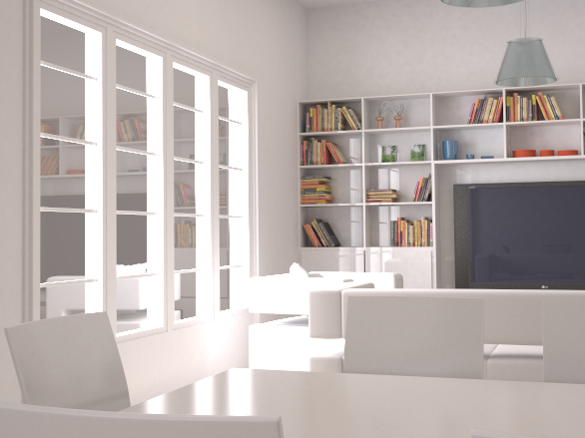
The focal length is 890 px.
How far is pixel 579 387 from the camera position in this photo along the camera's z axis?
2.45 meters

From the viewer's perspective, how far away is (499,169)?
8.49 m

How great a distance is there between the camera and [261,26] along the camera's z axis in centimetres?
788

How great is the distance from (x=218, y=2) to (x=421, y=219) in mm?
2948

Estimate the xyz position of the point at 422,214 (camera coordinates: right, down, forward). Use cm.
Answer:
(127, -5, 871)

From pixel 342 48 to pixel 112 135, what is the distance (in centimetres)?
424

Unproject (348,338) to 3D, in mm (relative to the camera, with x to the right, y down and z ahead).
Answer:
(196, 417, 3105)

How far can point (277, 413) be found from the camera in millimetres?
2120

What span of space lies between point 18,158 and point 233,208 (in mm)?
2997

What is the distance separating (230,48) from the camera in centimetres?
718

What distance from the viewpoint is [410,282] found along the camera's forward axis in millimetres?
8444

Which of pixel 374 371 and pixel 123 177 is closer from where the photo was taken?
pixel 374 371

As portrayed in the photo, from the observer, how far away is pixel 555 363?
2875 millimetres

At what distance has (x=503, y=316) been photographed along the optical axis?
444 cm

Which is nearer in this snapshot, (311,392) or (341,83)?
(311,392)

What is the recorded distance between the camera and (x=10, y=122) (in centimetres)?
441

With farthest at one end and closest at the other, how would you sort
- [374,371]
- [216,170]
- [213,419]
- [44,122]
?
[216,170] > [44,122] > [374,371] > [213,419]

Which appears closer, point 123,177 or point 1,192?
point 1,192

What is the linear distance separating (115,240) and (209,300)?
152 cm

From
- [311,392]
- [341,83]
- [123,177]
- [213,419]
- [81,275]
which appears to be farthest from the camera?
[341,83]

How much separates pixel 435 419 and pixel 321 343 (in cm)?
411

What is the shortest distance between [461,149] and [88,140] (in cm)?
444

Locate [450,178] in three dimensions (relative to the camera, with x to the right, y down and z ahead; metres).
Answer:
(1.53, -0.40, 8.63)
